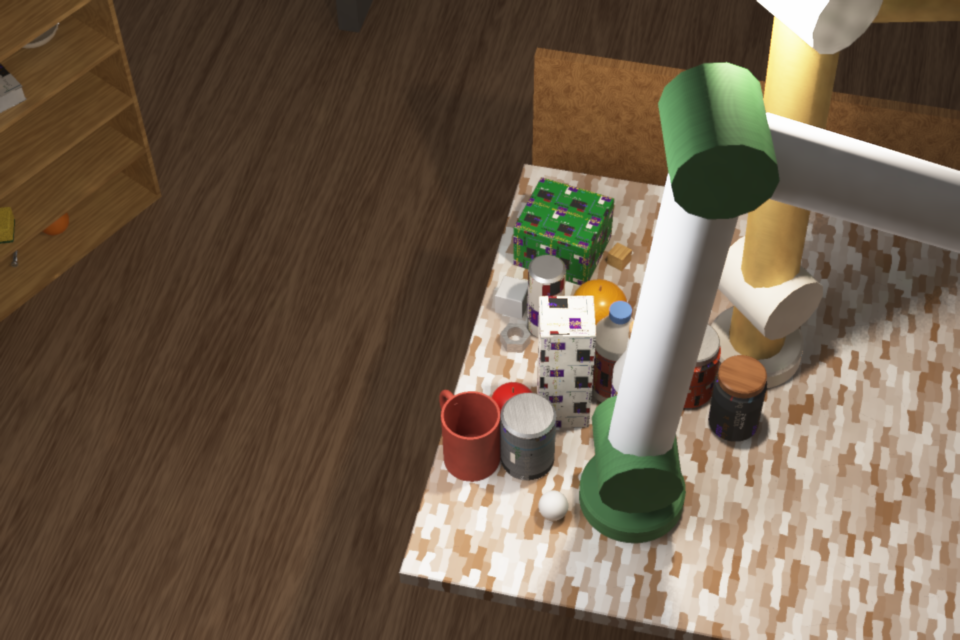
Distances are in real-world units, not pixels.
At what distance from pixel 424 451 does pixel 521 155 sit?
84.0 centimetres

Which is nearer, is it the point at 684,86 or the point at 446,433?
the point at 684,86

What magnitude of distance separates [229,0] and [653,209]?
185.8cm

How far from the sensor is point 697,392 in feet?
7.087

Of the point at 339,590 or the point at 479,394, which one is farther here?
the point at 339,590

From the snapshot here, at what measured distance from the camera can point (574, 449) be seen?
7.065 ft

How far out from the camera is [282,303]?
3.305 metres

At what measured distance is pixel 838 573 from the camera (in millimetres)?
2027

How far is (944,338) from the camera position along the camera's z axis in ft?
7.437

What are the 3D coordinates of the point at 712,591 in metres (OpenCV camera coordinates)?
(0.301, 0.352, 2.013)

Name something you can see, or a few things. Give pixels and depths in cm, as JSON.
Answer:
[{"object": "box", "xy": [564, 228], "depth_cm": 229.5}, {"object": "cube", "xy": [512, 297], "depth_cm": 227.1}]

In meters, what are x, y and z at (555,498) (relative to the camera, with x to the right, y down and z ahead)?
(0.100, 0.236, 2.057)

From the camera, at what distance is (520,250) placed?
233.2 centimetres

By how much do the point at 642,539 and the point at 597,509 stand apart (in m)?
0.071

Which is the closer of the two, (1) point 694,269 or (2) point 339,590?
(1) point 694,269

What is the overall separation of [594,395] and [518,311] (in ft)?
0.585

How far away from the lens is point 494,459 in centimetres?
210.7

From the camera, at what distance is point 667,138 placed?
5.132 ft
